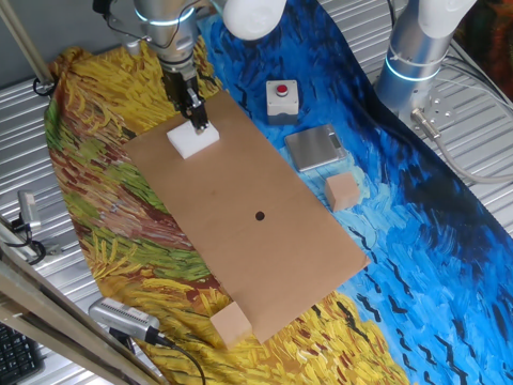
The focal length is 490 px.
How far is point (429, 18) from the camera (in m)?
0.925
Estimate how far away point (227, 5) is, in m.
0.747
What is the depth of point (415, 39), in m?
0.990
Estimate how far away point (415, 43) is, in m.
0.998
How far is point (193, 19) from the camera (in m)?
0.878
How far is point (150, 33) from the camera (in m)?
0.856
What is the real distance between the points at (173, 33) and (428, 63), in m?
0.529
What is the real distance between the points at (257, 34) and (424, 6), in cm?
33.2
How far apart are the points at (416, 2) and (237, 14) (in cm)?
37.1
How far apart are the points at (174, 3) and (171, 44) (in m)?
0.083
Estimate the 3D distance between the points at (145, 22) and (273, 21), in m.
0.230
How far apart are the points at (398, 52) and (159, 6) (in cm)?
50.8
